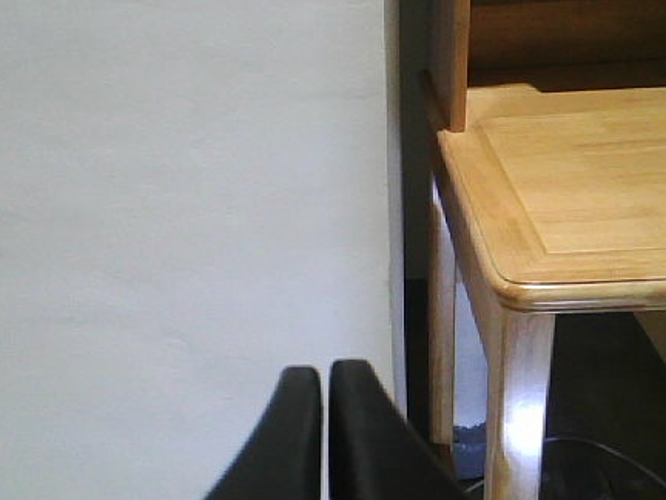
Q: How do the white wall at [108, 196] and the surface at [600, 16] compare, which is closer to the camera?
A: the white wall at [108, 196]
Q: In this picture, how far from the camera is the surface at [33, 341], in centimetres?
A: around 90.1 cm
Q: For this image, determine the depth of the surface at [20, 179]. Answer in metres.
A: around 0.801 m
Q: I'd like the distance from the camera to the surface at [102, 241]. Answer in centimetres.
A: around 83.8 cm
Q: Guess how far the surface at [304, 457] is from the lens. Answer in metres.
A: around 0.090 m
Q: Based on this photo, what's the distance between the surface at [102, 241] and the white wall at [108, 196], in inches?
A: around 2.2 in
